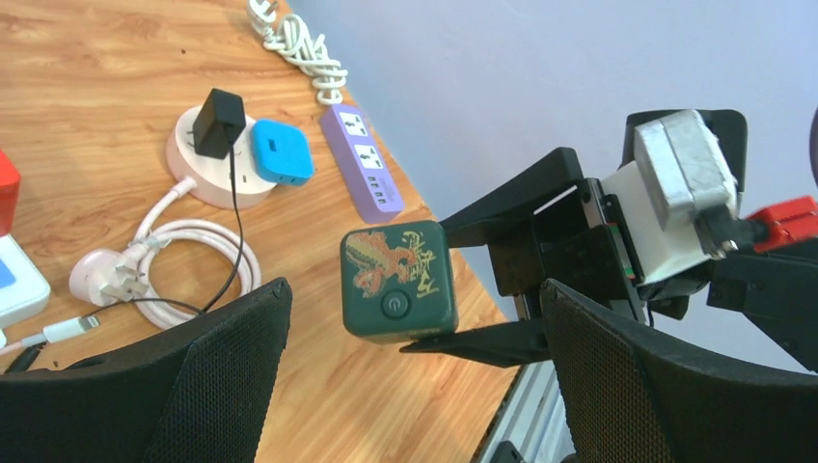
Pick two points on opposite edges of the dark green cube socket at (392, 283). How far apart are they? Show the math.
Real size ≈ 5.6 cm
Edge pixels: (341, 290), (451, 276)
Size in pixels = √((451 - 341)² + (290 - 276)²) = 111 px
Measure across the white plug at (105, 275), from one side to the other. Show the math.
Real size ≈ 3.6 cm
Edge pixels: (100, 249), (112, 303)
Size in pixels = √((112 - 100)² + (303 - 249)²) = 55 px
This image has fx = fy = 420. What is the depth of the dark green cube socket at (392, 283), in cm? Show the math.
Distance = focal length × real size / size in pixels = 420 × 5.6 / 111 = 21.2 cm
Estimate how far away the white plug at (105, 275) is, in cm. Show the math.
Distance = focal length × real size / size in pixels = 420 × 3.6 / 55 = 27.5 cm
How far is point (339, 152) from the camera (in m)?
0.517
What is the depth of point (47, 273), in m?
0.272
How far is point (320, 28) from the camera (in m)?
0.675
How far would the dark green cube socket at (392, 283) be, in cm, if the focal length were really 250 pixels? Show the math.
Distance = focal length × real size / size in pixels = 250 × 5.6 / 111 = 12.6 cm
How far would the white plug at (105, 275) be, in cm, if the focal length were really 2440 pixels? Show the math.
Distance = focal length × real size / size in pixels = 2440 × 3.6 / 55 = 159.7 cm
